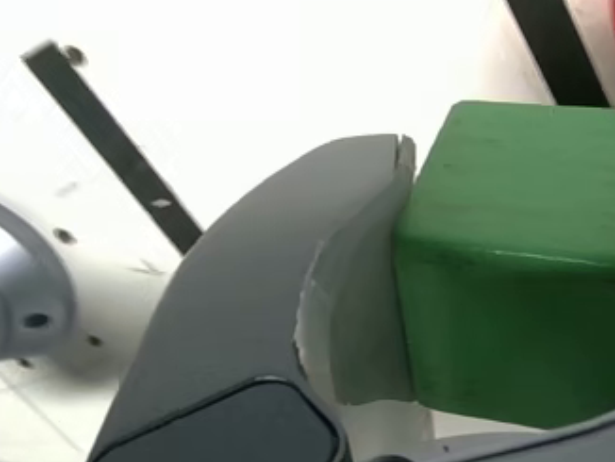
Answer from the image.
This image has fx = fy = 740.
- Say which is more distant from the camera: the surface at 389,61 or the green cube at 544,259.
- the surface at 389,61
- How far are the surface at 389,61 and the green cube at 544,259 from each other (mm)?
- 189 mm
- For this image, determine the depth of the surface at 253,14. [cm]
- 27.6 cm
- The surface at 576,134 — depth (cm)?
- 10.7 cm
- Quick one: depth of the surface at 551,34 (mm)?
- 244 mm
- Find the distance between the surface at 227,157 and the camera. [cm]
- 31.9 cm
